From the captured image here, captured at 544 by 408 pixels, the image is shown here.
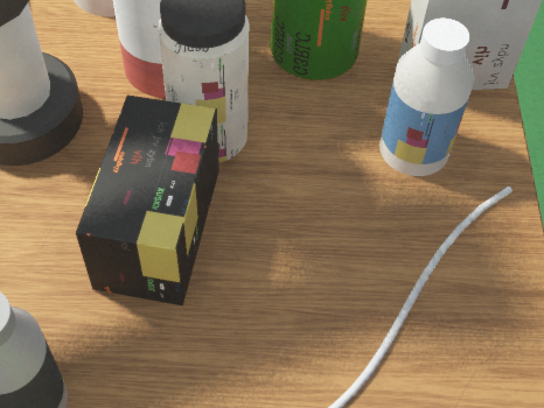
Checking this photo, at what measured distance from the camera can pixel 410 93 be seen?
564 mm

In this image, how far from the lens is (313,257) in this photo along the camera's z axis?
58.7 centimetres

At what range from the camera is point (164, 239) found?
503mm

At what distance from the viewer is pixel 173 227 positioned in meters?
0.508

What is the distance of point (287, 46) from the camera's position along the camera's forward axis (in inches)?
25.81

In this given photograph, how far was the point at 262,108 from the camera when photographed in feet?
2.173

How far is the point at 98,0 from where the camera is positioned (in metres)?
0.702

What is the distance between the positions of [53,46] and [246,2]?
0.174m

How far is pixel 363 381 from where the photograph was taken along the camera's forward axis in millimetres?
531

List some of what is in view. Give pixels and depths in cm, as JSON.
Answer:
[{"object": "bottle", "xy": [427, 100], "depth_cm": 56.0}, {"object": "box", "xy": [151, 199], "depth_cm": 52.0}]

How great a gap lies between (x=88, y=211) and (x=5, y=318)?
11.0 cm

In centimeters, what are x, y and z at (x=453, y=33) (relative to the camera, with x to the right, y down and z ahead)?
(11.9, -11.2, 54.5)

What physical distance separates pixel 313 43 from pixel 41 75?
20.8 cm

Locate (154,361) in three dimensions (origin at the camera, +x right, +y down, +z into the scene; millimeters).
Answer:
(-76, 103, 538)
